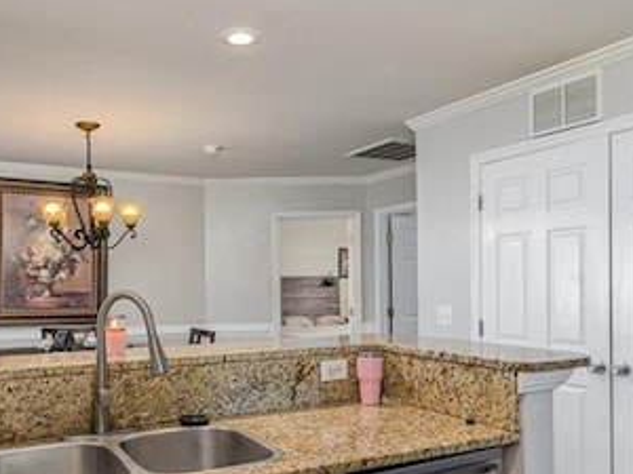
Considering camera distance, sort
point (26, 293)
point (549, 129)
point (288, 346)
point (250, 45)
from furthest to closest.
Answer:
point (26, 293)
point (549, 129)
point (250, 45)
point (288, 346)

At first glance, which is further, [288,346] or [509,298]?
[509,298]

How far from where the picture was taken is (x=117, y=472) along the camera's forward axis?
1523 mm

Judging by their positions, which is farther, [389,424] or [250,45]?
[250,45]

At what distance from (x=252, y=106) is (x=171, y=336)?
283 centimetres

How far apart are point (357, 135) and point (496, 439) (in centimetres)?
299

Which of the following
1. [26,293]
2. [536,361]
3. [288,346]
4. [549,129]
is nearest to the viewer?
[536,361]

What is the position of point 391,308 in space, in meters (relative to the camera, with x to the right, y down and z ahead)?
(0.70, 0.71, 5.94)

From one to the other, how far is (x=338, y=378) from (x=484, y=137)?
1.95m

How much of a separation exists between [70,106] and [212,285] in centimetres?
274

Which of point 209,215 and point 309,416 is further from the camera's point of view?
point 209,215

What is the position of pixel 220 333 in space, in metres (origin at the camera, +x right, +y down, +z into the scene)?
(-0.97, 0.97, 5.87)

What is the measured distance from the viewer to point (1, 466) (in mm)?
1502

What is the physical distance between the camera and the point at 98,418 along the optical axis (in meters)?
1.71

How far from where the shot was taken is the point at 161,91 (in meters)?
3.30

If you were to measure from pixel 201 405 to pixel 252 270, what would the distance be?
4035mm

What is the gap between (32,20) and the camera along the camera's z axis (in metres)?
2.36

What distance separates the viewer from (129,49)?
8.87 feet

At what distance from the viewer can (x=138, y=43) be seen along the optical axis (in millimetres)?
2641

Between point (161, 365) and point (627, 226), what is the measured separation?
225 cm

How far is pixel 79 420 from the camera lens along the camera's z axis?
1.73 metres

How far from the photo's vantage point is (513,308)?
3392 millimetres

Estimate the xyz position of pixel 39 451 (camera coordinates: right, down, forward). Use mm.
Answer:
(-774, 600, 1564)
